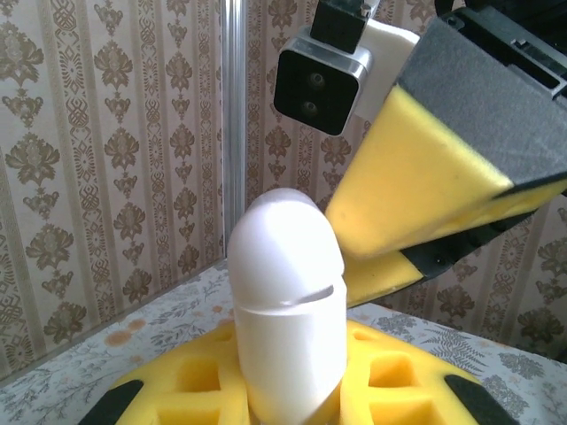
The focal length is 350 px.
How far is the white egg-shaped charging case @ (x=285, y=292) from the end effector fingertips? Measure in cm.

4.0

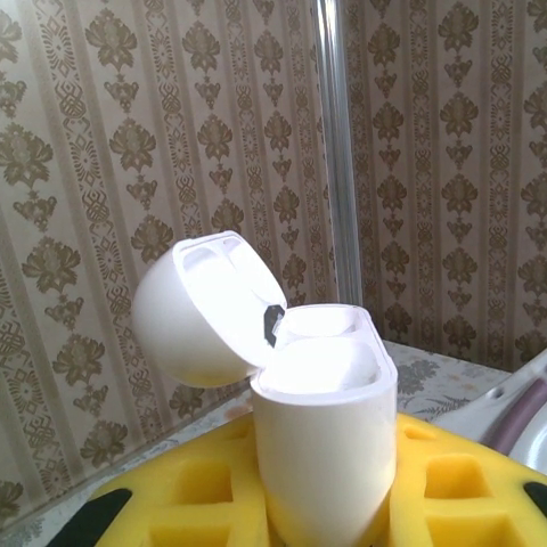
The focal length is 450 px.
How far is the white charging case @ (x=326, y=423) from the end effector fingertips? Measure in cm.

3.9

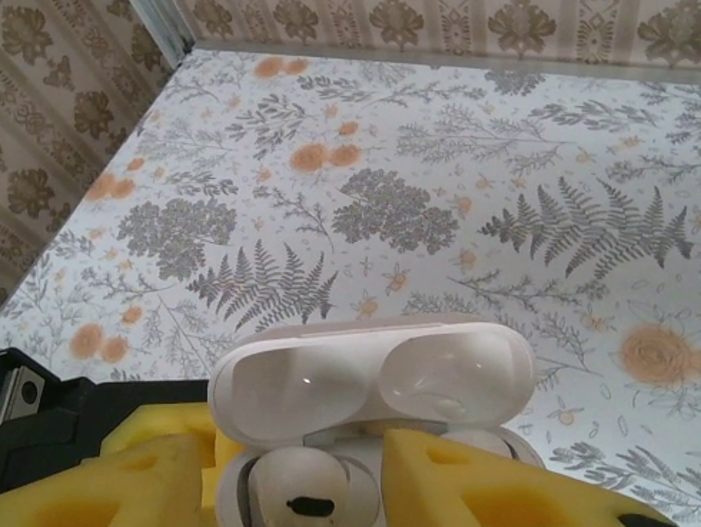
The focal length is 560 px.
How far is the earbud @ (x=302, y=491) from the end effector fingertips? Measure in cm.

0.8

